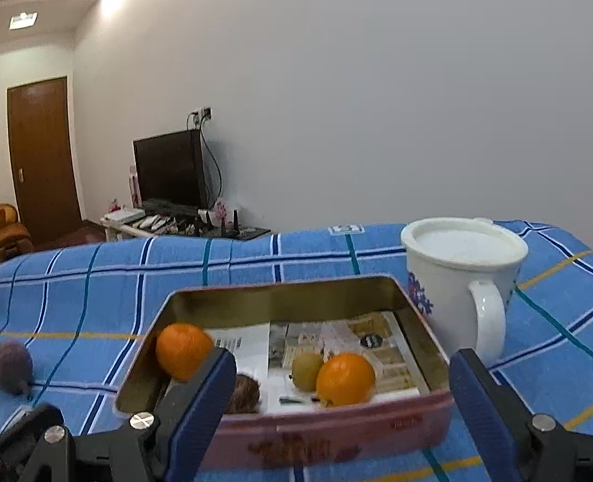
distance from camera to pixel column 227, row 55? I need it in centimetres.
156.1 centimetres
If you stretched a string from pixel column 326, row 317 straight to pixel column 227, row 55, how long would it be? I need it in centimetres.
169.1 centimetres
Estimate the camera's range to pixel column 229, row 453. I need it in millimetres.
155 millimetres
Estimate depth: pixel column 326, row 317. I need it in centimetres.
30.2 centimetres
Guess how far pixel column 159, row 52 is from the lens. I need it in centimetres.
193.8 centimetres
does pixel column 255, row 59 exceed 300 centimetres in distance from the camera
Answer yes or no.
no
